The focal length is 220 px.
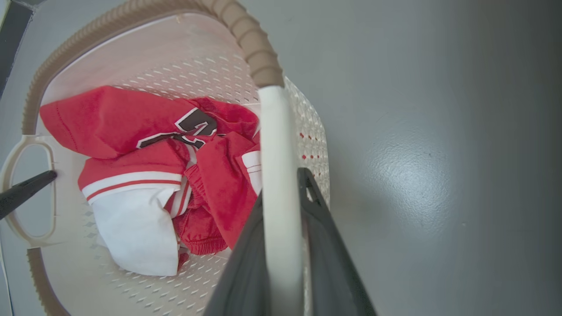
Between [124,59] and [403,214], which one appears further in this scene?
[403,214]

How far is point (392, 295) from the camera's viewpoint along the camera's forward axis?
20.0 cm

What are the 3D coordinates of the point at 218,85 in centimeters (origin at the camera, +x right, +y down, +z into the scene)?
(-5.5, -6.5, 19.2)

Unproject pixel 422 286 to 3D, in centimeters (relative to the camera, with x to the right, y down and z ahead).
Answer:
(13.0, 11.8, 19.1)

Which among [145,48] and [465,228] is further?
[465,228]

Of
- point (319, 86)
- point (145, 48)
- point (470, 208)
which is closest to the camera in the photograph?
point (145, 48)

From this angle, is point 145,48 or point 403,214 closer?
point 145,48

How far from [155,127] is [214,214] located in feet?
0.325

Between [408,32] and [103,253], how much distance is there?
38.4 centimetres

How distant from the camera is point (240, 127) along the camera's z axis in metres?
0.211

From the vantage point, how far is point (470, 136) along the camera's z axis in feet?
0.590

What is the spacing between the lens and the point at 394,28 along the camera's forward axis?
8.11 inches

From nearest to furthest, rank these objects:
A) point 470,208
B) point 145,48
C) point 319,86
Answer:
1. point 145,48
2. point 470,208
3. point 319,86

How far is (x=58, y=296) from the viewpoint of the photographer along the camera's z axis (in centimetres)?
18.1

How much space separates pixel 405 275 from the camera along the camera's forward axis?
19.7 centimetres

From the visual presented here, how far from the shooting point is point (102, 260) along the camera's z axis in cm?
21.9

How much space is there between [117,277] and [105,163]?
0.118m

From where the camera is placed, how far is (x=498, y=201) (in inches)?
6.73

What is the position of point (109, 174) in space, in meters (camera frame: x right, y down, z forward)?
(-0.162, 0.016, 0.199)

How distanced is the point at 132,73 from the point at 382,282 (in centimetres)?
29.1

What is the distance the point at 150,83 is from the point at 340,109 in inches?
7.15

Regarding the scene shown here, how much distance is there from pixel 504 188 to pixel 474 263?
6.8cm

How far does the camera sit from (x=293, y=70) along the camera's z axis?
24.2cm
